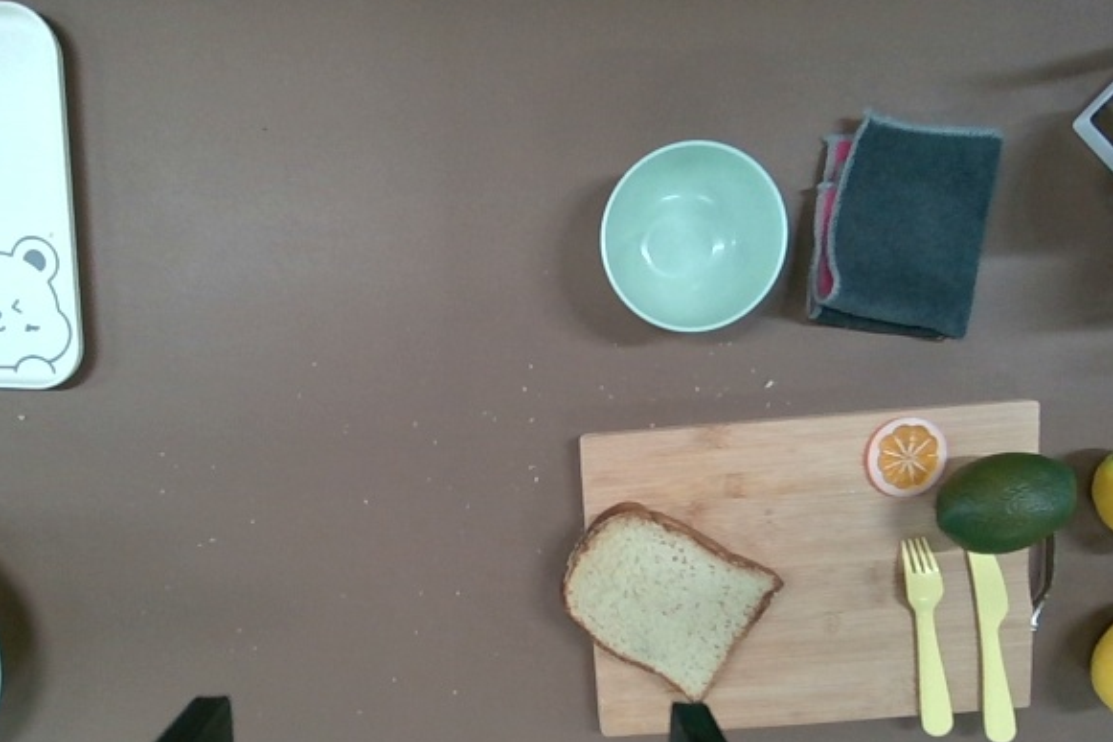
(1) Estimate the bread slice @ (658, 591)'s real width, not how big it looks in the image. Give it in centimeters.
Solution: 14.0 centimetres
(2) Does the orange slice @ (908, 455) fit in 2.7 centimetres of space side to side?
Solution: no
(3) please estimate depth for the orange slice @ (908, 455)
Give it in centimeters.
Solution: 52.9 centimetres
